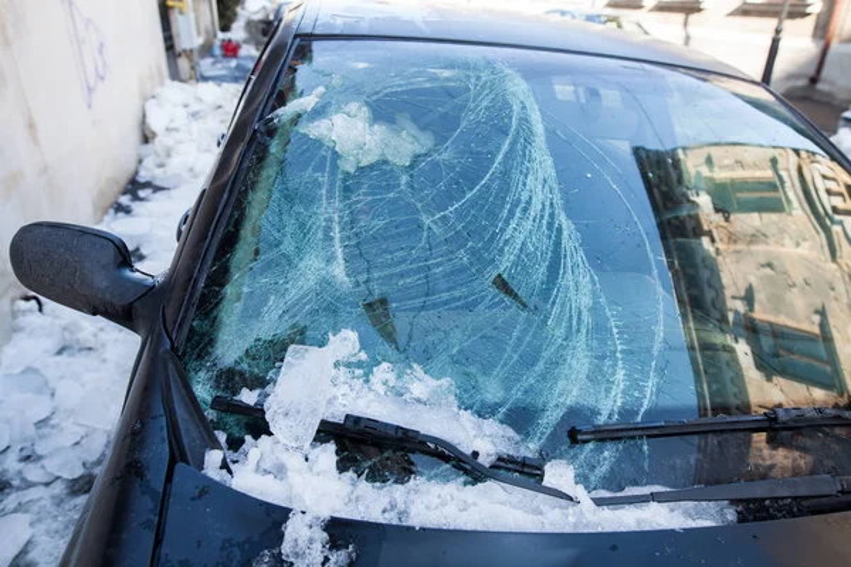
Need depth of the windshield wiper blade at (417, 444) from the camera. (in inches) Along the camera's viewing axis, the windshield wiper blade at (417, 444) is 55.2 inches out.
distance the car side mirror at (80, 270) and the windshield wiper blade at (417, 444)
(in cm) The car side mirror at (80, 270) and the windshield wiper blade at (417, 444) sit about 65.9 centimetres from each other.
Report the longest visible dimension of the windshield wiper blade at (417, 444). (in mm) Lengthwise, the windshield wiper blade at (417, 444) comes in at around 519 millimetres.
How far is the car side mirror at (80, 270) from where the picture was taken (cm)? Measured from the camera, the car side mirror at (80, 270) is 166.2 centimetres away.
